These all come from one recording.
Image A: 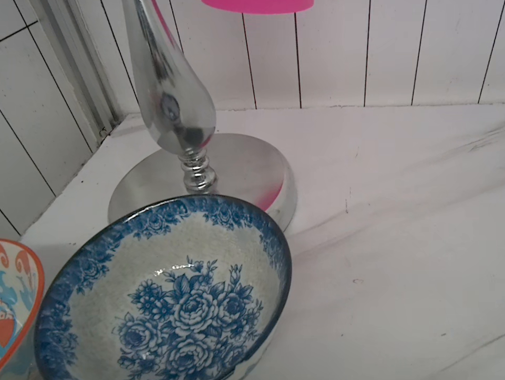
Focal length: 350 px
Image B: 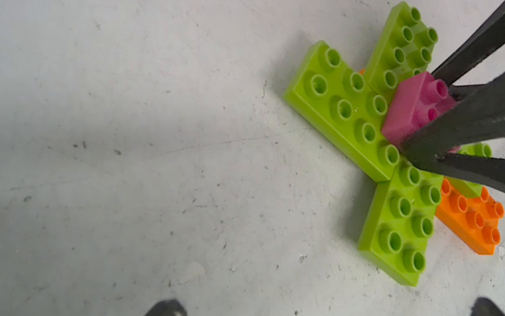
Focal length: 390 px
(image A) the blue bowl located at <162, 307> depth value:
21.0 centimeters
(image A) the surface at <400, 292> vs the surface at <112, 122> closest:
The surface at <400, 292>
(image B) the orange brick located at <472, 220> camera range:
20.8 centimeters
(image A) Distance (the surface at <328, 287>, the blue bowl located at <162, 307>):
10.1 centimeters
